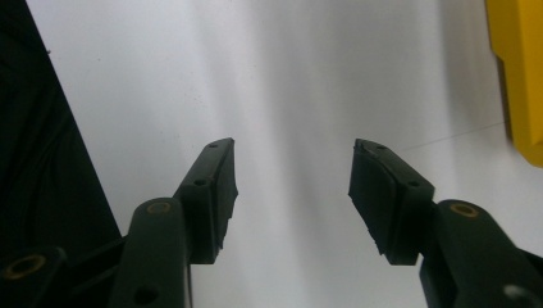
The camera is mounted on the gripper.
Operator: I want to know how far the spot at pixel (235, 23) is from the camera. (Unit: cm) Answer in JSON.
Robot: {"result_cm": 17.7}
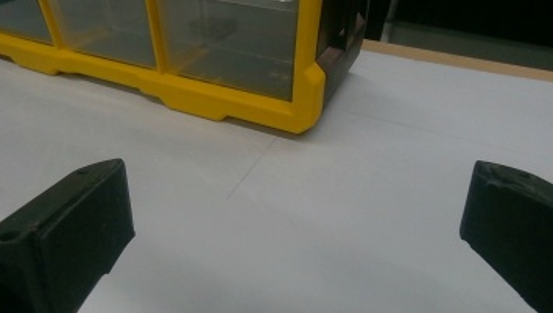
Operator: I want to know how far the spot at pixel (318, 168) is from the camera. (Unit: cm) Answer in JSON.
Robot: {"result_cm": 23.0}
